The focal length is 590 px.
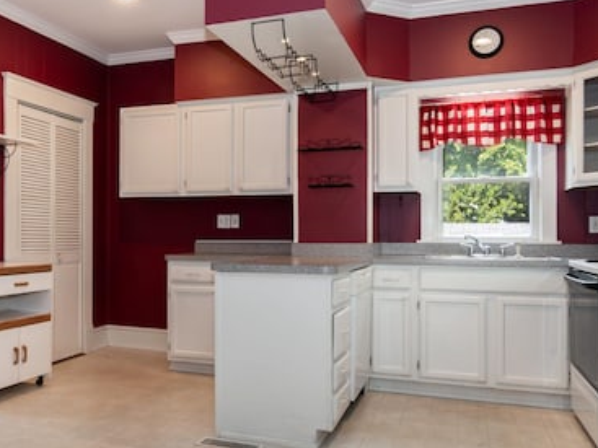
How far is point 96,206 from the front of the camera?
5.25 metres

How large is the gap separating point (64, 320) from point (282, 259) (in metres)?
2.35

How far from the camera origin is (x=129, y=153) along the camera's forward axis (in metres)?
4.97

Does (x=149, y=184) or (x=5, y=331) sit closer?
(x=5, y=331)

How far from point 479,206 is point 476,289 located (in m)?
0.84

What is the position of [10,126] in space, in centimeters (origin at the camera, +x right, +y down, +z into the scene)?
(-211, -72, 412)

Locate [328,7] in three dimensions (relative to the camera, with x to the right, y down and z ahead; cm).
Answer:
(14, -109, 301)

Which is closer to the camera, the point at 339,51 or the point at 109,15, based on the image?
the point at 339,51

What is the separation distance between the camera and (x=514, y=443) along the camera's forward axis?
10.2 ft

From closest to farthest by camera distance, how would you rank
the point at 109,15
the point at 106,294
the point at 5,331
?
the point at 5,331
the point at 109,15
the point at 106,294

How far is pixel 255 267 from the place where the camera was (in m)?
2.94

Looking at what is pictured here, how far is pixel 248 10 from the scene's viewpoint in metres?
3.01

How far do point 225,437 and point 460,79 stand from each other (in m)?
2.92

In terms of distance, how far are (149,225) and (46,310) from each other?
1.52 metres

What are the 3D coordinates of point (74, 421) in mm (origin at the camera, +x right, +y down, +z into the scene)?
(-1251, 1098, 3164)

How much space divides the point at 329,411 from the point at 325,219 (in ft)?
5.94

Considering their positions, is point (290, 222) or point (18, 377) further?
point (290, 222)

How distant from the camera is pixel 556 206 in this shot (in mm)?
4288

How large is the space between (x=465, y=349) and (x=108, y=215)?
3296 mm

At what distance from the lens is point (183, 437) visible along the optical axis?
118 inches

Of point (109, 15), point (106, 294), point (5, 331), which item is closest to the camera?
point (5, 331)

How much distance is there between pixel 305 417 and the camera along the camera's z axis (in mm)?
2900

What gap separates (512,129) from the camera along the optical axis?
4287 millimetres
